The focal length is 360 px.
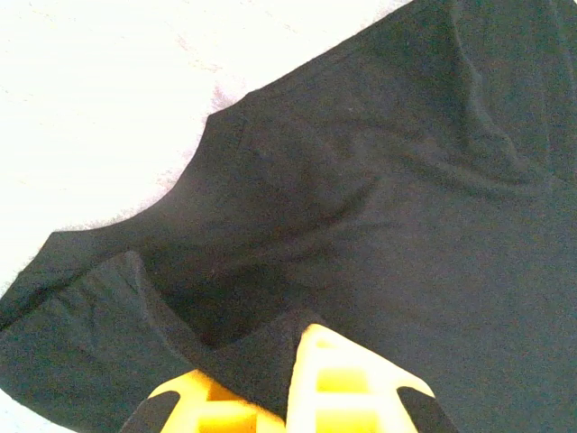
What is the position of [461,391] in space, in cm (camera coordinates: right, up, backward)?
(13.8, -13.5, -27.3)

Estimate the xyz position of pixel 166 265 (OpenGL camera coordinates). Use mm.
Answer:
(-75, -31, -224)

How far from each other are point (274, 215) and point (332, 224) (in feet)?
0.14

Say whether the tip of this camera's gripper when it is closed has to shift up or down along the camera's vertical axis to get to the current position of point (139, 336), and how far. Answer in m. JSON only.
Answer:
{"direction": "down", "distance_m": 0.037}

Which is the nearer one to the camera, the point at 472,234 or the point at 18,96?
the point at 18,96

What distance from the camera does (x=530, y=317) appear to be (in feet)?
0.96

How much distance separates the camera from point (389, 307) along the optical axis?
0.26 m

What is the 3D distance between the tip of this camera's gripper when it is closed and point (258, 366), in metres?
0.02

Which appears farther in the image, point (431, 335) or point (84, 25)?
point (431, 335)

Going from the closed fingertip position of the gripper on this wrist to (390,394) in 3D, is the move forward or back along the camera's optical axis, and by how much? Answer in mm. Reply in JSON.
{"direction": "back", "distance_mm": 33}

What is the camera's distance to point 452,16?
28.2 cm

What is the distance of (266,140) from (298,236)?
0.07 meters

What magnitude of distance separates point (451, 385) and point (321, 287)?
0.13m

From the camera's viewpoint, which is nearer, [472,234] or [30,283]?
[30,283]

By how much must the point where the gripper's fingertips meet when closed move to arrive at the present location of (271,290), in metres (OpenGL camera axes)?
(-0.009, -0.014, -0.146)

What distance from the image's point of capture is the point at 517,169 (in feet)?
0.96

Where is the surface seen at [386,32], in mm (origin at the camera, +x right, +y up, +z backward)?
(78, 140, -268)

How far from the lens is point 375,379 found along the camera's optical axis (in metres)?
0.07

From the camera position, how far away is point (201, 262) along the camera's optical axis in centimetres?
23.0

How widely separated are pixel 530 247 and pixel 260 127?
0.24 metres

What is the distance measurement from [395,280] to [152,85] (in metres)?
0.22

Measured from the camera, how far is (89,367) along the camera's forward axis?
210 millimetres

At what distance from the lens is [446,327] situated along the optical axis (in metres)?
0.27

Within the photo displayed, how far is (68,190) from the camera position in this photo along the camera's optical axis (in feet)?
0.70

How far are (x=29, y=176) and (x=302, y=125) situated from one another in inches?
6.83
